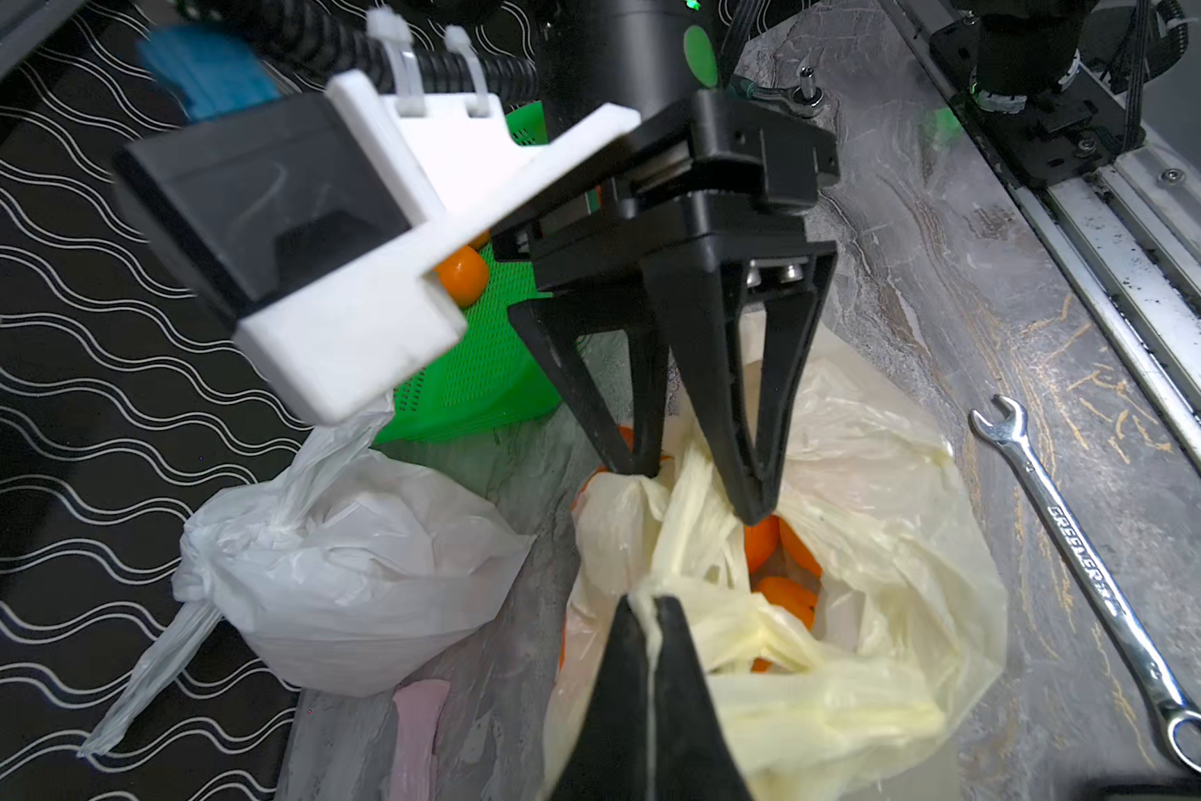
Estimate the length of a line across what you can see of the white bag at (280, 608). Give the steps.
True size ≈ 16.2 cm
Edge pixels: (208, 499), (337, 693)
Apparent size = √((337 - 208)² + (693 - 499)²) = 233 px
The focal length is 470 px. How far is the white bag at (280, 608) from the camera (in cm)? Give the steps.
Distance from the camera = focal length × true size / apparent size = 470 × 16.2 / 233 = 32.7 cm
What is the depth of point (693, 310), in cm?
11.5
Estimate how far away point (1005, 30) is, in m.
0.326
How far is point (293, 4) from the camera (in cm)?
8.4
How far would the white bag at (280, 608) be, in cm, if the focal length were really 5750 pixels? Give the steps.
Distance from the camera = focal length × true size / apparent size = 5750 × 16.2 / 233 = 399.8 cm
